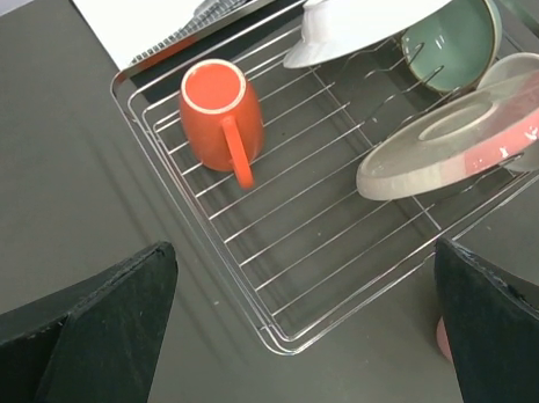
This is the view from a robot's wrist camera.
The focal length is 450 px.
The orange mug at (220, 110) lies roughly 27.5 cm from the fingertips.
Relative to the jaws, the side-to-side position of the mint-green bowl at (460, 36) is 16.7 cm to the right.
To be level with the mint-green bowl, the gripper must still advance 36.0 cm.
